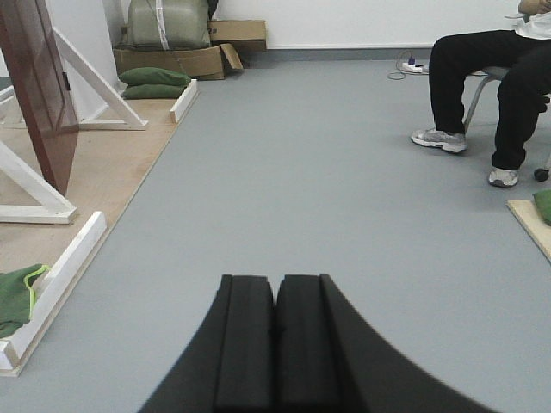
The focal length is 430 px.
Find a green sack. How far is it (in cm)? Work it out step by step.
Location: (140, 75)
Endpoints: (120, 76), (188, 76)
Apparent size = 188 - 120 = 68 px
True size ~ 46.9 cm
Depth = focal length * true size / apparent size = 430 * 46.9 / 68 = 296.6 cm
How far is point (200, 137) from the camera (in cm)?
247.1
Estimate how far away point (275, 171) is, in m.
2.10
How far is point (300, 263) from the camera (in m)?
1.51
